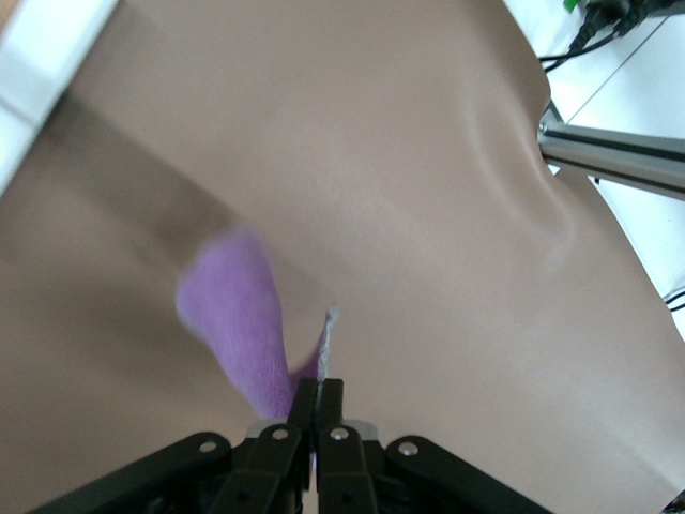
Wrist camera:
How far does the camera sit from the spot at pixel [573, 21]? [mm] 459 millimetres
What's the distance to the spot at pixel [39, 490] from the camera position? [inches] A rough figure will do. 19 inches
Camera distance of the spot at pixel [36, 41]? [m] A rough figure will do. 0.31 metres
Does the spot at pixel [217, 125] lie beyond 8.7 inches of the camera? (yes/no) Yes
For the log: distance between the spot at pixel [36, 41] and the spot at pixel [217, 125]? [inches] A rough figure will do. 6 inches
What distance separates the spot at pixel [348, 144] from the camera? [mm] 437 millimetres
